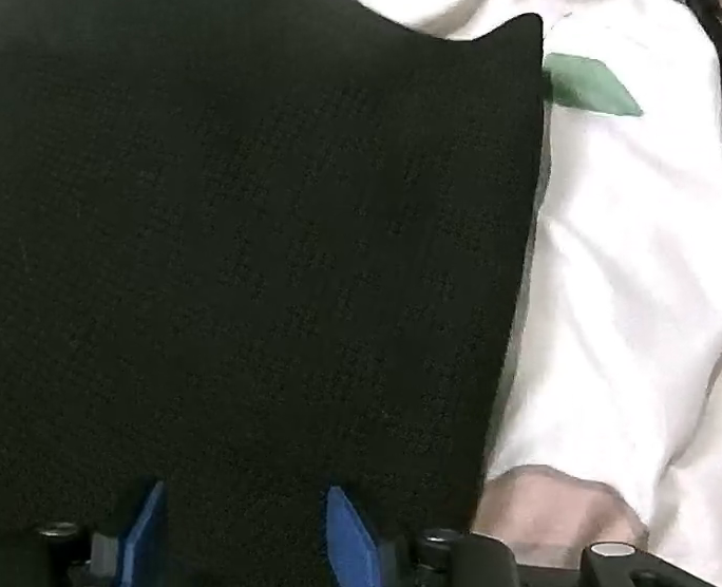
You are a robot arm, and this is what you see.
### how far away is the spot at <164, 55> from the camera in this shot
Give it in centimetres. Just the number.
28.0

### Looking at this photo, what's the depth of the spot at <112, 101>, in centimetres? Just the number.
27.4

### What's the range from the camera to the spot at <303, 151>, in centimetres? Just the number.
25.9

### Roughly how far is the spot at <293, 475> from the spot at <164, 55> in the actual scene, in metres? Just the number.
0.169

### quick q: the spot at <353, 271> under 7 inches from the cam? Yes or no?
no

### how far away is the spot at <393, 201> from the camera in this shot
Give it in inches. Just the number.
9.7

